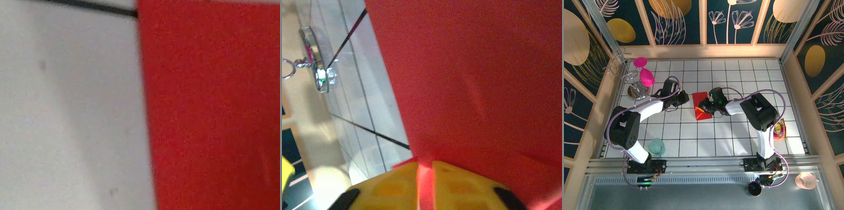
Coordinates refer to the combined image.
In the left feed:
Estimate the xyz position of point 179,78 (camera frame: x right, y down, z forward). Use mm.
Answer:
(17, -11, 177)

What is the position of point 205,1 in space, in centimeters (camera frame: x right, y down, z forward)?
(2.9, -4.6, 18.4)

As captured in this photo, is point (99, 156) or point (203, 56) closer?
point (99, 156)

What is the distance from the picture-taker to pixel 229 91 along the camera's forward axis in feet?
0.620

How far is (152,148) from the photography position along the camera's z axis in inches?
6.69

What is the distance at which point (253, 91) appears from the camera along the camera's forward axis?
196 mm

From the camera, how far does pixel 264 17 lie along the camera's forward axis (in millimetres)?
201

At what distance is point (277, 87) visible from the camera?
0.666 ft

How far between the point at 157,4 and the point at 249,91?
60 mm

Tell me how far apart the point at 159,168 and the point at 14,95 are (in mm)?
62

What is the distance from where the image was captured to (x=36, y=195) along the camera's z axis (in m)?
0.150

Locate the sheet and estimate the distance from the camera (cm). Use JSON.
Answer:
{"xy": [226, 117], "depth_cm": 18.8}

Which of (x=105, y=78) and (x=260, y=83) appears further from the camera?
(x=260, y=83)

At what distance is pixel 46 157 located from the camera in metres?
0.152

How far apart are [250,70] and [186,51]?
37mm

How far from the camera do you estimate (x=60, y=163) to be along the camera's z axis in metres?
0.154

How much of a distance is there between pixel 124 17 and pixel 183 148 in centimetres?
5.8

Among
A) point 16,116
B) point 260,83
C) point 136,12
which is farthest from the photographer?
point 260,83
